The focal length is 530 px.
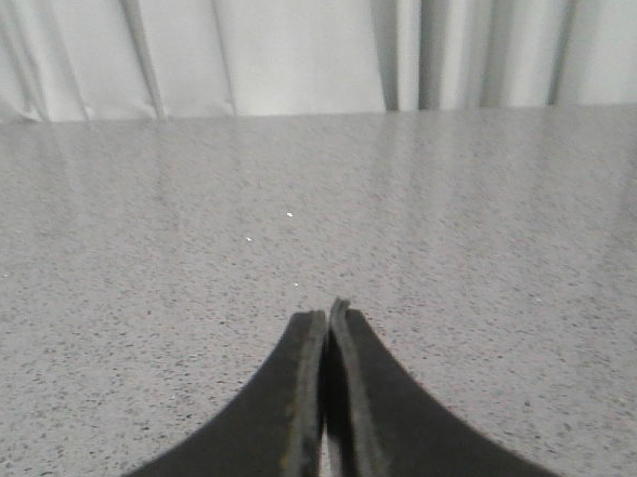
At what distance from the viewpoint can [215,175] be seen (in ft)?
1.676

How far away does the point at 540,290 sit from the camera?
342mm

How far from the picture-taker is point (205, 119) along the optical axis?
2.148 feet

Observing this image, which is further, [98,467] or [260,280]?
[260,280]

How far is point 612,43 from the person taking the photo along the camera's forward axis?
66.2cm

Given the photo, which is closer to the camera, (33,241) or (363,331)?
(363,331)

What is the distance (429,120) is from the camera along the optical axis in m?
0.638

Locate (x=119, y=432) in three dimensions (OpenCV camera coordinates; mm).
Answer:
(-93, 91, 255)

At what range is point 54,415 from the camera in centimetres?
26.4

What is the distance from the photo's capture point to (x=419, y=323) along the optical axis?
12.42 inches

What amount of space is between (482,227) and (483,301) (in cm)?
9.5

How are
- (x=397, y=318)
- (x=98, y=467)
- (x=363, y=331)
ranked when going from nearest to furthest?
(x=363, y=331) < (x=98, y=467) < (x=397, y=318)

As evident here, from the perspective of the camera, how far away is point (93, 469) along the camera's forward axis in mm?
238

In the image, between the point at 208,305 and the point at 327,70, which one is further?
the point at 327,70

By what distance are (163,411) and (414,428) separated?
22.2 cm

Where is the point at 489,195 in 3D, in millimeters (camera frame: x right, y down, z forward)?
(149, -38, 461)

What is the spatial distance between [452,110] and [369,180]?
0.236m

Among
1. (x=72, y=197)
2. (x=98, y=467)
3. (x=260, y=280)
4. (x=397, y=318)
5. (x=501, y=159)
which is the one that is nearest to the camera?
(x=98, y=467)

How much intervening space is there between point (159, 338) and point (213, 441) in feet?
0.849

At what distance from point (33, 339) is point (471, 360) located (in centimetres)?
24.8

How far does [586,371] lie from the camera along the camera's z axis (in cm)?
28.0

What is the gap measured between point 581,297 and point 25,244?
1.287 ft

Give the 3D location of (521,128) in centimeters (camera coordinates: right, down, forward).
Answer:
(23.3, -12.7, 60.5)
